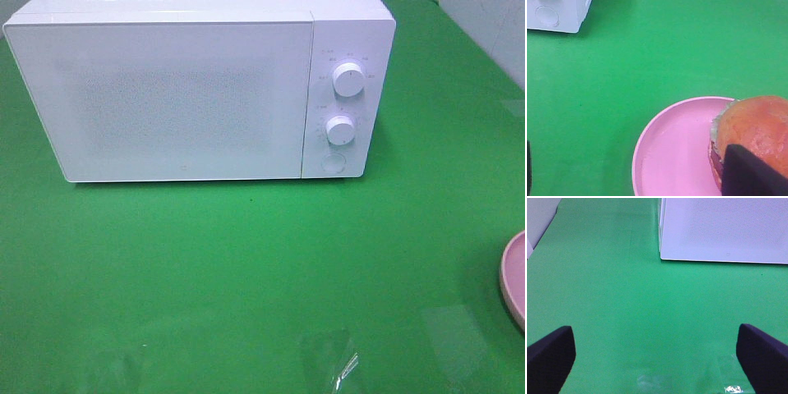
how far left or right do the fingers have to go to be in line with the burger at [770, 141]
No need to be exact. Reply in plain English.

In the left-right direction, the burger at [770, 141] is displaced from the claw by 5 inches to the right.

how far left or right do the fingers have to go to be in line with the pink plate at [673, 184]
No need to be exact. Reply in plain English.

In the left-right direction, the pink plate at [673, 184] is displaced from the claw by 2 inches to the right.

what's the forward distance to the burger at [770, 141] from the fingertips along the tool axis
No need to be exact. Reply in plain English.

The approach-axis offset between the TCP and the burger at [770, 141] is 6 inches.

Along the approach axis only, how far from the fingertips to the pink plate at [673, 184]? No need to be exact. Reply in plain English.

Projected onto the approach axis, the distance from the fingertips to the pink plate at [673, 184] comes to 8 inches.

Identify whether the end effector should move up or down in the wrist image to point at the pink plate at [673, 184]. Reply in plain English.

For the fingers to point right at the pink plate at [673, 184], the wrist-cam view says move down.

